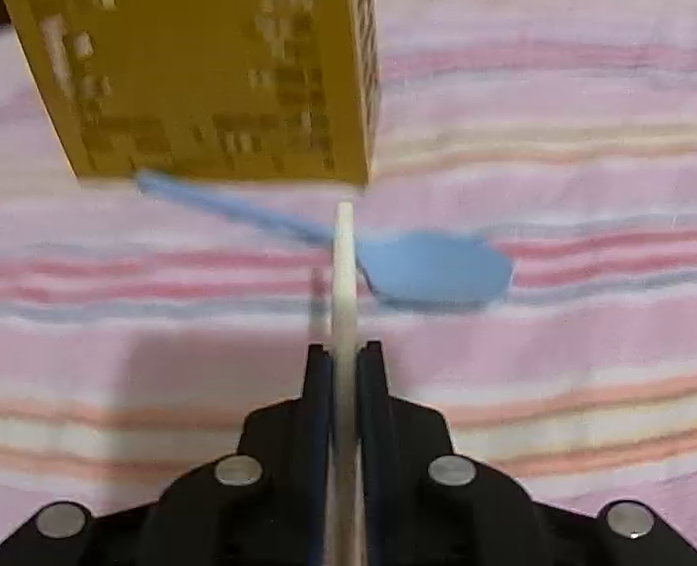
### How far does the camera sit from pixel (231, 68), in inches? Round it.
~8 inches.

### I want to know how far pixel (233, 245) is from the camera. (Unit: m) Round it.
~0.23 metres.

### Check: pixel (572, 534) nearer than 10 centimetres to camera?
Yes.

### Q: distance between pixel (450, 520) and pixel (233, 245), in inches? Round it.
~7 inches.

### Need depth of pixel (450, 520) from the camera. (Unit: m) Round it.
~0.08 metres.

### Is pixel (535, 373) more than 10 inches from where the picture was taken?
No.

